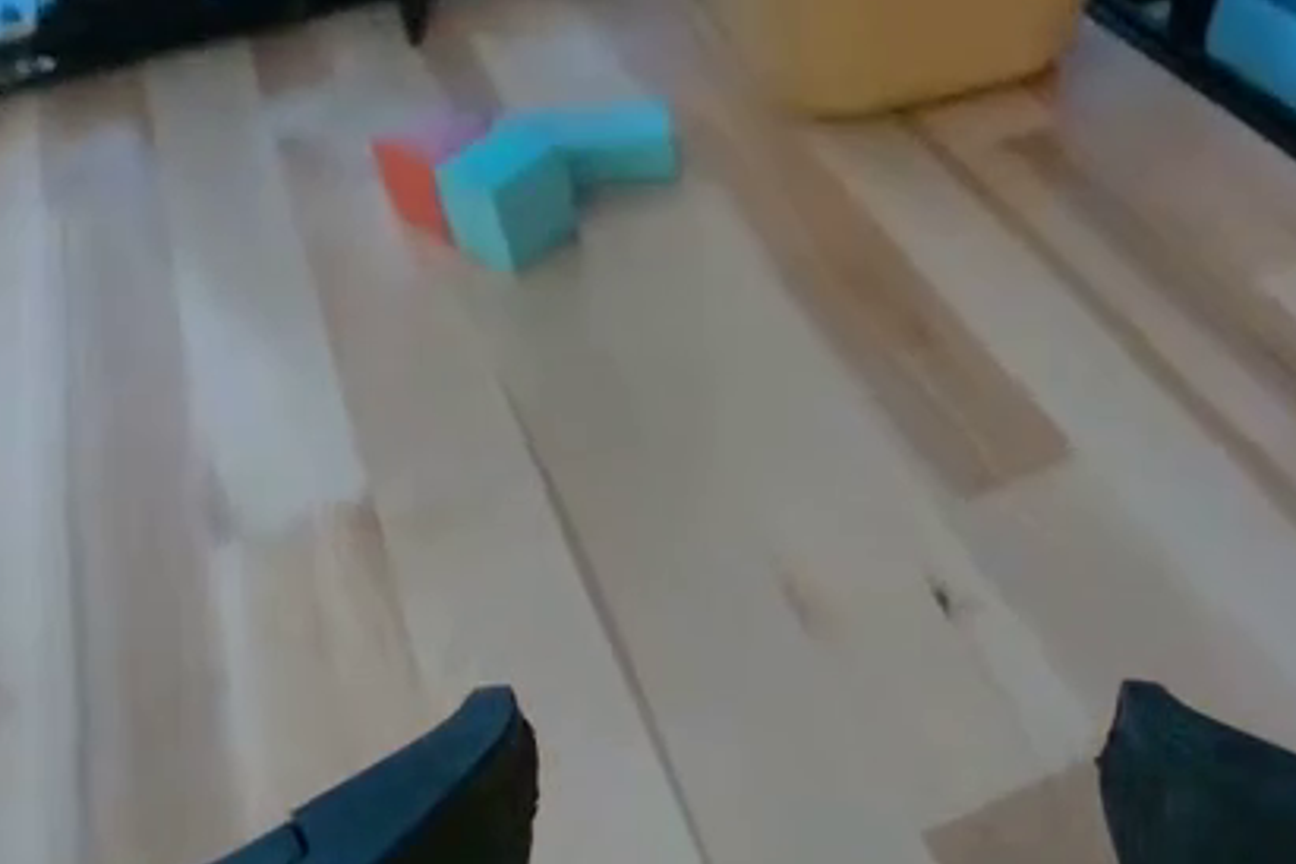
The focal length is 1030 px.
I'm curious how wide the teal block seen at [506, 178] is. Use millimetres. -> 43
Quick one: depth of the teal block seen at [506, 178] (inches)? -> 12.4
